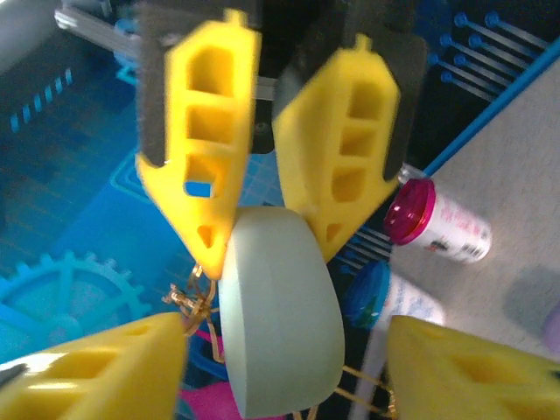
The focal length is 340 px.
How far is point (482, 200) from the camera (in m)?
0.480
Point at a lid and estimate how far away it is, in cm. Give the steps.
Position in the image: (411, 209)
Edge pixels: (394, 243), (426, 179)
Apparent span = sqrt((426 - 394)^2 + (243 - 179)^2) = 72 px
Actual span ≈ 9.1 cm
Depth = focal length * actual span / apparent span = 340 * 9.1 / 72 = 43.0 cm
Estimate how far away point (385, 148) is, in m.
0.096
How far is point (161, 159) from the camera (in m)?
0.079
